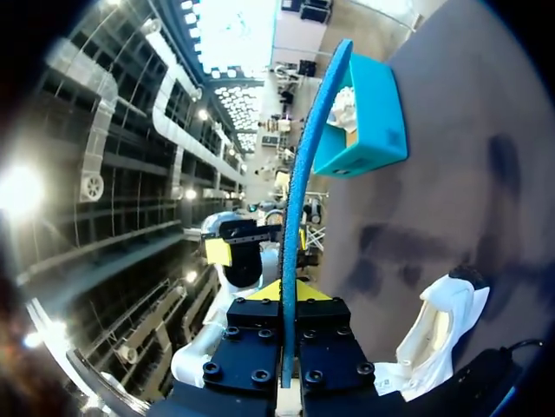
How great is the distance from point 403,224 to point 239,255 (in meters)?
0.35

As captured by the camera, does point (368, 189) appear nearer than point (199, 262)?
Yes

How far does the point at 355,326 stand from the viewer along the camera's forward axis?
0.50 m

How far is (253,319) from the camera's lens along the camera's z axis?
70 millimetres

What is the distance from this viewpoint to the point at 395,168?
1.314 feet

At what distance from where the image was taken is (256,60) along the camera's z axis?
119.9 cm

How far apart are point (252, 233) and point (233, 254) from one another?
0.05 metres

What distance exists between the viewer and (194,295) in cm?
602.2

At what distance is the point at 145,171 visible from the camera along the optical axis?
164.67 inches

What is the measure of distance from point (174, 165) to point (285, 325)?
6.80m

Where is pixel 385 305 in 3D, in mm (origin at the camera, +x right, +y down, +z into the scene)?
(246, 236, 381)

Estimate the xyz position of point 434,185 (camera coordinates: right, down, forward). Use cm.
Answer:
(28.1, -5.5, 27.2)

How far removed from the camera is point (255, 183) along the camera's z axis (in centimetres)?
667.4

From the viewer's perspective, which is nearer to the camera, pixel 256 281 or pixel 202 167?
pixel 256 281

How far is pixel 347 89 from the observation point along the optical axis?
439mm

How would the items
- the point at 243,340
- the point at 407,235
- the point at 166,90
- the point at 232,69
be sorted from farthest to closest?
the point at 232,69 > the point at 166,90 > the point at 407,235 > the point at 243,340

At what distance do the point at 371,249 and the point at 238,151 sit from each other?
720.4 cm

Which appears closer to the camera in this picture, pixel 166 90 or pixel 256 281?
pixel 256 281

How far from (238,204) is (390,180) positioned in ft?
23.48

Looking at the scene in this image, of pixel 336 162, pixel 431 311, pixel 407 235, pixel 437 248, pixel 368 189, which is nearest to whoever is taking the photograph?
pixel 431 311

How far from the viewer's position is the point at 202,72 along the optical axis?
4520 millimetres

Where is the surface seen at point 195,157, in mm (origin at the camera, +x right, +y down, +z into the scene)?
(-3592, -2134, 6089)

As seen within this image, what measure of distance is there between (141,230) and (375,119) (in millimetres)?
6294
